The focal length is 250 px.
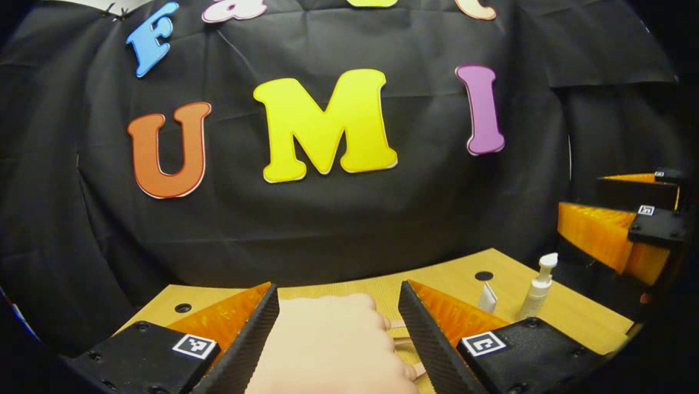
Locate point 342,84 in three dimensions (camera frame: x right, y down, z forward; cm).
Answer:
(-1.6, -31.8, 54.9)

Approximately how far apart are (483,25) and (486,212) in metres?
0.736

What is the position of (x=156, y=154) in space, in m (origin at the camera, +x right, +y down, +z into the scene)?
(-0.540, -0.124, 0.516)

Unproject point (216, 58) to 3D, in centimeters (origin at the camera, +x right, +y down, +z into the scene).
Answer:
(-36.3, -42.2, 48.8)

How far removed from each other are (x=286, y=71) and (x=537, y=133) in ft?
2.739

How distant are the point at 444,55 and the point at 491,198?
51.8cm

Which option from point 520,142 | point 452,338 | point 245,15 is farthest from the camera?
point 520,142

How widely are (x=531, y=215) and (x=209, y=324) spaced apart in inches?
37.85

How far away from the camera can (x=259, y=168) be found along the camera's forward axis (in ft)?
1.876

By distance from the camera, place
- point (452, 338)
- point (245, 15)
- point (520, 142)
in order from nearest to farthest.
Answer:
point (452, 338) < point (245, 15) < point (520, 142)

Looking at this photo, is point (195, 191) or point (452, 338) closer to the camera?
point (452, 338)

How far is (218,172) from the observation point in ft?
1.829

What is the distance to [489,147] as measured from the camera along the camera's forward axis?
63.6 cm

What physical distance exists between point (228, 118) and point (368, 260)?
0.573m

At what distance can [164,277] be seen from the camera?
1.938 ft

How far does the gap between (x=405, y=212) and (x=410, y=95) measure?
1.164 feet

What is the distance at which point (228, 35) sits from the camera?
47.3 centimetres

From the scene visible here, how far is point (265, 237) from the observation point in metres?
0.609

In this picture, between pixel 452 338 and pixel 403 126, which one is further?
pixel 403 126

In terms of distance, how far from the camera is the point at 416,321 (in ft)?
0.336

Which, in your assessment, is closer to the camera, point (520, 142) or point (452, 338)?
point (452, 338)

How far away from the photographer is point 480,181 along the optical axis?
657 mm

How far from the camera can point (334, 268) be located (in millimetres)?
655
